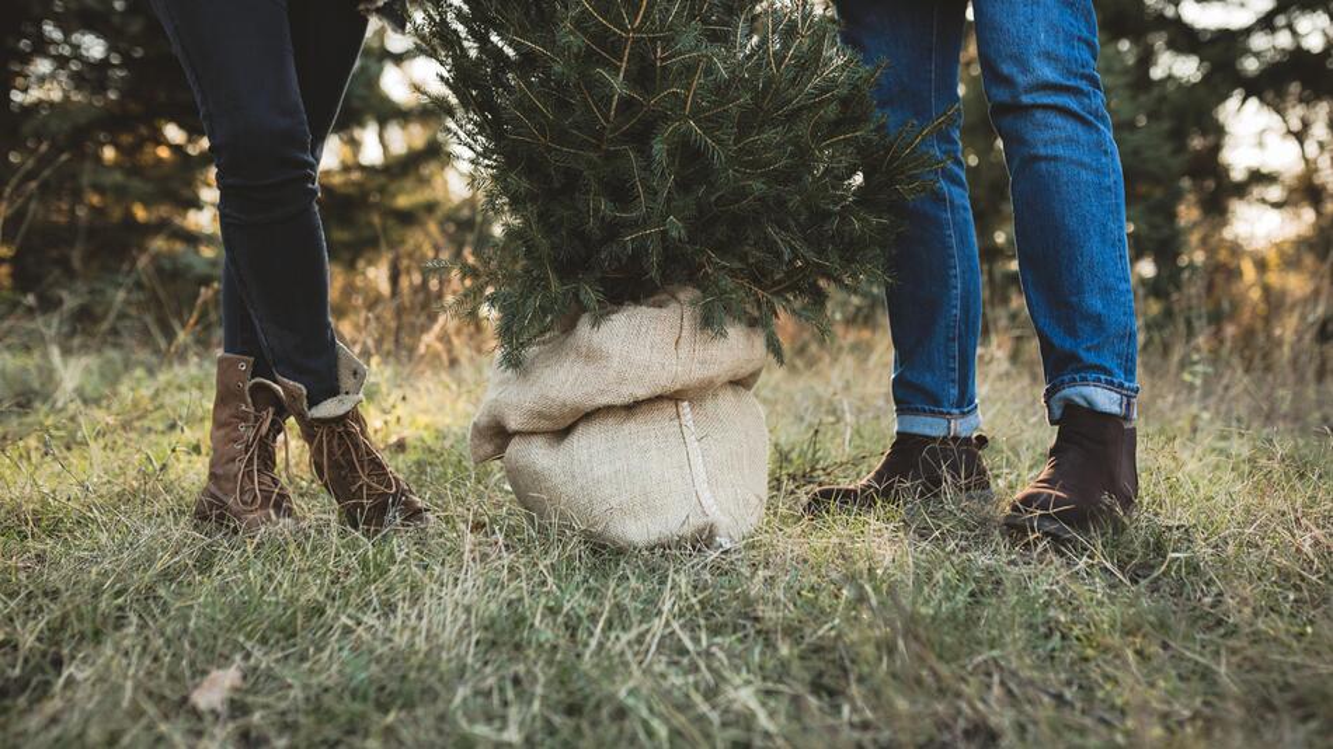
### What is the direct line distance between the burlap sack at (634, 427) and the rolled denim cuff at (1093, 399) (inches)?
26.2

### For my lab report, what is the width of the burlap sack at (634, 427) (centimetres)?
43.1

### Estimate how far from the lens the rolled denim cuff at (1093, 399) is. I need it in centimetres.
149.1

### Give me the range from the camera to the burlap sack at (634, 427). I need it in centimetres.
154.7

